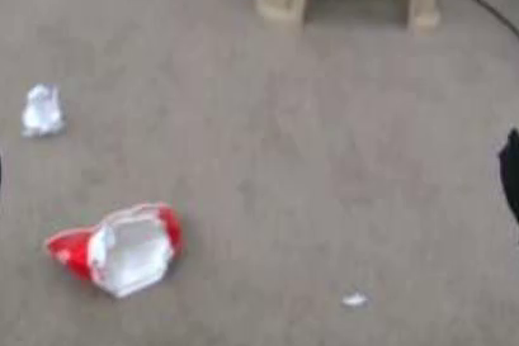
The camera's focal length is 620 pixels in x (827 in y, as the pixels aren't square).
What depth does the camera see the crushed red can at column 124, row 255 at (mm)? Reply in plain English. The depth is 726 millimeters.
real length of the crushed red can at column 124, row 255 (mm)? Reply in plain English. I make the crushed red can at column 124, row 255 about 133 millimeters.
